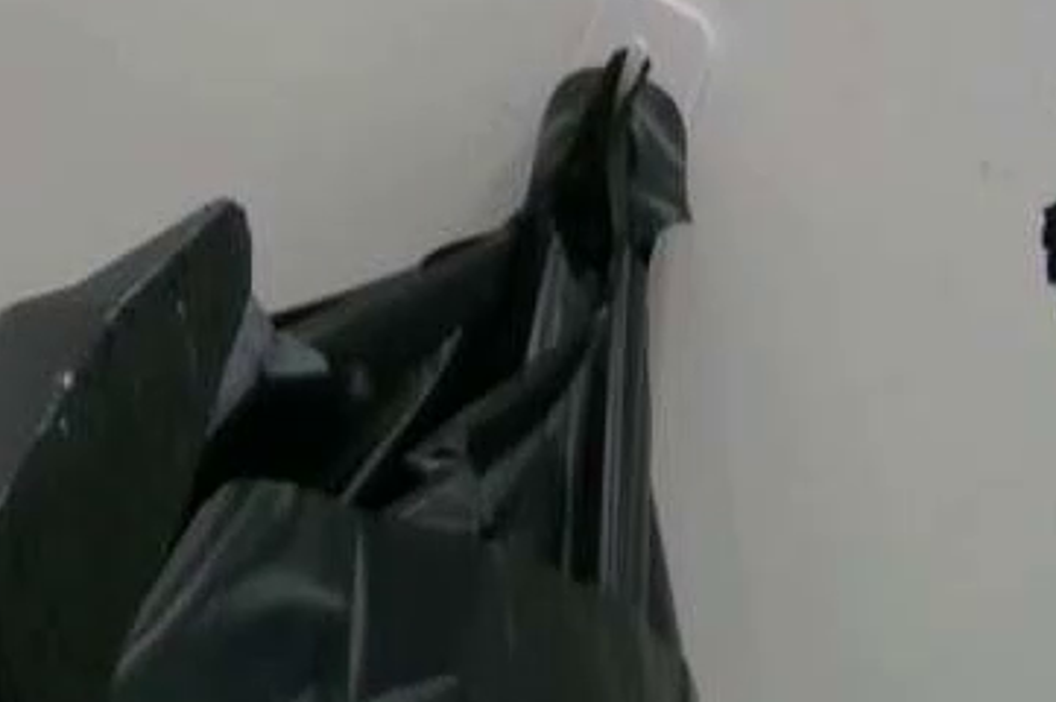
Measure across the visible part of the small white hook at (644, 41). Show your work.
True span: about 5.1 cm
Endpoints: (594, 16), (706, 73)
Span in pixels = sqrt((706 - 594)^2 + (73 - 16)^2) = 126 px
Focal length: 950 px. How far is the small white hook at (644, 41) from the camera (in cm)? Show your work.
Distance from the camera = focal length * true span / span in pixels = 950 * 5.1 / 126 = 38.5 cm
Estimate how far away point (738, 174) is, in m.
0.393
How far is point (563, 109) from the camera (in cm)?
37.4
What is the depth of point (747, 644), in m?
0.375
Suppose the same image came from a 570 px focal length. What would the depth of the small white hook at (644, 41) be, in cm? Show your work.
Distance from the camera = focal length * true span / span in pixels = 570 * 5.1 / 126 = 23.1 cm
